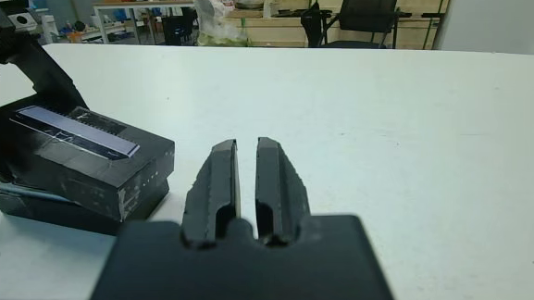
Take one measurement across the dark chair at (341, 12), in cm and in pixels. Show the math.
Real size ~ 65.1 cm
Edge pixels: (307, 11), (400, 14)
Size in the image = sqrt((400 - 307)**2 + (14 - 11)**2) = 93 px
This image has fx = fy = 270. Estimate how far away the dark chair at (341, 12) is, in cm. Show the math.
Depth = focal length * real size / size in the image = 270 * 65.1 / 93 = 189.0 cm
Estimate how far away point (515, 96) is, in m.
0.33
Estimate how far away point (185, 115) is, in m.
0.33
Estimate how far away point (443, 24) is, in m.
2.07
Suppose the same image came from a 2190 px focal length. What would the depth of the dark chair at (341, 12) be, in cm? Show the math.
Depth = focal length * real size / size in the image = 2190 * 65.1 / 93 = 1533.0 cm
